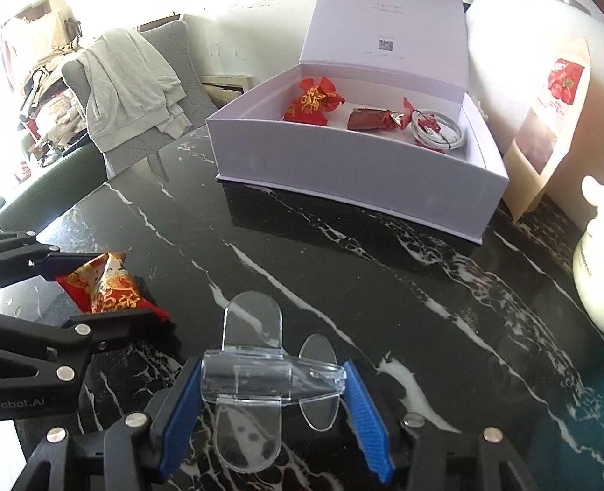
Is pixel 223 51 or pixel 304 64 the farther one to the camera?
pixel 223 51

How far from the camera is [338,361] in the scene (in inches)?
5.28

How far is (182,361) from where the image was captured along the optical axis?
0.439ft

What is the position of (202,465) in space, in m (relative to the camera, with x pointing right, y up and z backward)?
(-0.044, -0.100, -0.097)

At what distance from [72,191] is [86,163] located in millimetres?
106

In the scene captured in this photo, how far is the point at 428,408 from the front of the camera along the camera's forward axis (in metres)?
0.115

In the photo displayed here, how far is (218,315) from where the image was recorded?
0.153 m

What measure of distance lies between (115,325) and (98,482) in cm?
8.8

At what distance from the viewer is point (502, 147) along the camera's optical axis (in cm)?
28.7

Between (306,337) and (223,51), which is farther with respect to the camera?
(223,51)

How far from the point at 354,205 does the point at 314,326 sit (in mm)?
103

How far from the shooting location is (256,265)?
0.177 m

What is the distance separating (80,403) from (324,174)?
0.729 feet

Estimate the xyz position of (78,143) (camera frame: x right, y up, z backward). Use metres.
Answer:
(-0.754, 0.397, -0.730)

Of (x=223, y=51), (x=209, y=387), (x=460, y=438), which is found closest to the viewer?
(x=460, y=438)

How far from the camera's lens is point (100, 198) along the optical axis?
0.247 meters

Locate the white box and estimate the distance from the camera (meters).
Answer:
[350, 170], 0.193 meters

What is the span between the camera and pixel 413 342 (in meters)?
0.139
